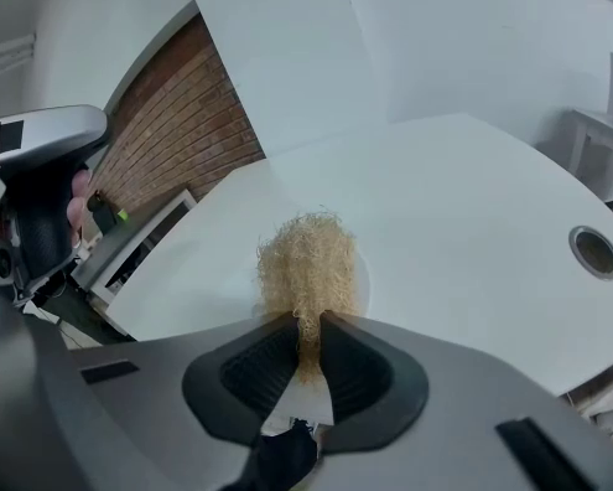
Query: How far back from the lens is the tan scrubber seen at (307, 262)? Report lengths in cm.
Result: 11.0 cm
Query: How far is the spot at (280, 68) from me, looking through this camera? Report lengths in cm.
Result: 37.1 cm
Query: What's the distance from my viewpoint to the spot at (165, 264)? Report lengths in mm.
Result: 311 mm
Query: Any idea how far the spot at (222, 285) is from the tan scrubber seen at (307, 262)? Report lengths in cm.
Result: 16.5 cm
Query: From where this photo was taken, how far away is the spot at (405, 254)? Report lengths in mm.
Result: 172 mm
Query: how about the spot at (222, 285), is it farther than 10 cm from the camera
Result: Yep
